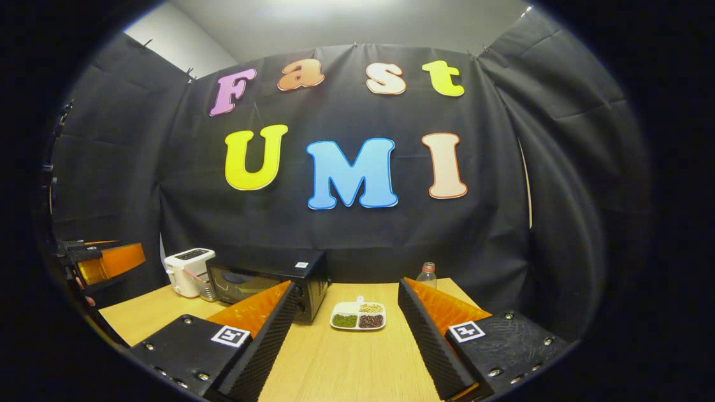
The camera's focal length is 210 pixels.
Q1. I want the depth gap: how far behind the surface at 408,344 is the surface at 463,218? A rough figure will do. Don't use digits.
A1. forty-six centimetres

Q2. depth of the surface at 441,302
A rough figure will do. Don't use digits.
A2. ten centimetres

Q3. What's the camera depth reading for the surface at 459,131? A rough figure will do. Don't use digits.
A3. eighty-five centimetres

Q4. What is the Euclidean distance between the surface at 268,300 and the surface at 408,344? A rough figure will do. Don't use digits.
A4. forty-five centimetres

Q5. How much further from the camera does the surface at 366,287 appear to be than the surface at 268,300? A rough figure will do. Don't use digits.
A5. sixty-two centimetres

